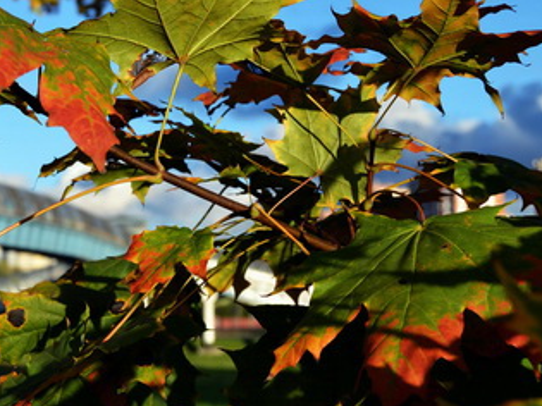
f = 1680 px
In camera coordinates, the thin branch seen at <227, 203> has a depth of 29 inches.
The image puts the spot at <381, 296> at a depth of 27 inches.
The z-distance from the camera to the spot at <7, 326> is 31 inches.
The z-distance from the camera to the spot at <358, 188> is 30 inches.
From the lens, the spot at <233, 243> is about 30 inches away.
